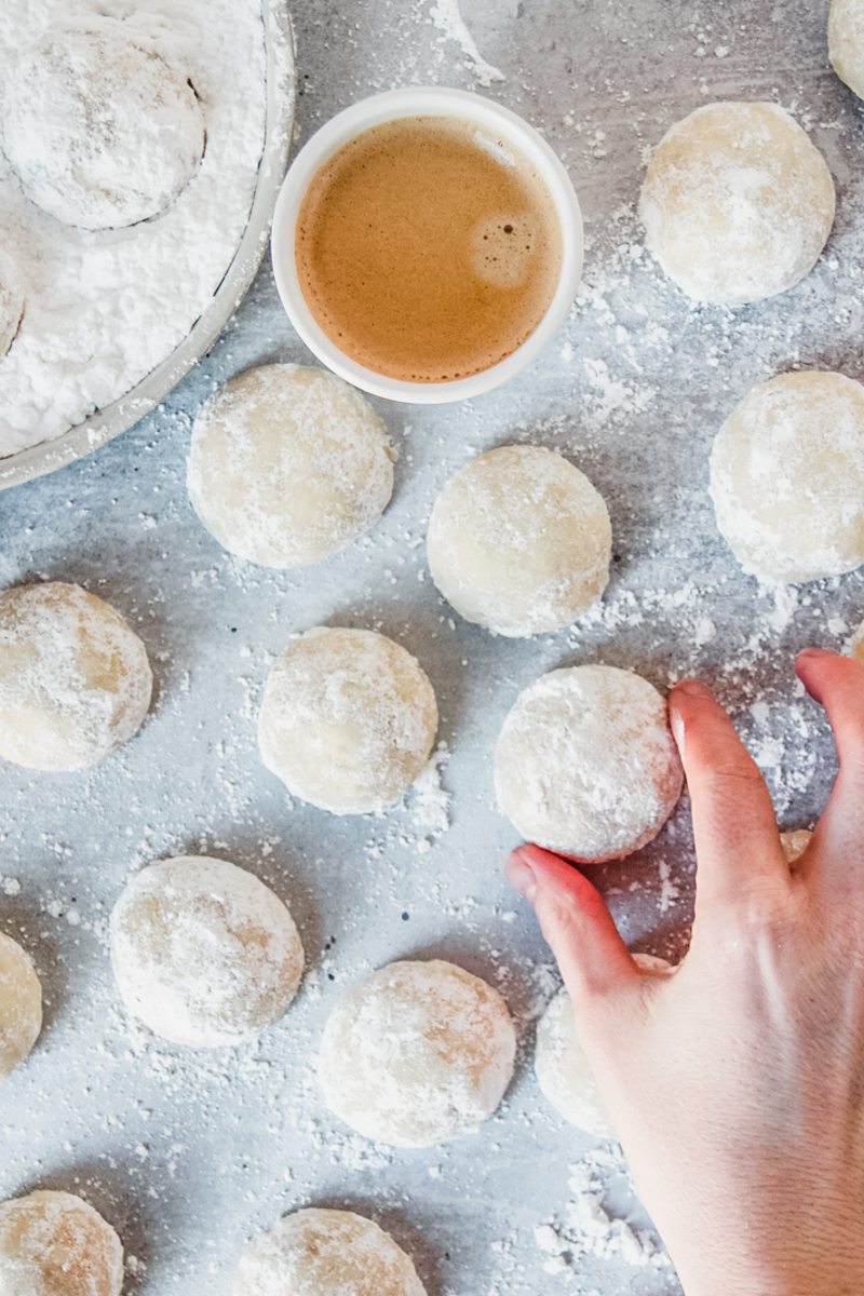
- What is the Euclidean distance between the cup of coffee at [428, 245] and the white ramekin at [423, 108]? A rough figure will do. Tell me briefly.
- It's about 1in.
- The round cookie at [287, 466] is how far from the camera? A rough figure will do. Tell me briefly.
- It's about 14in away.
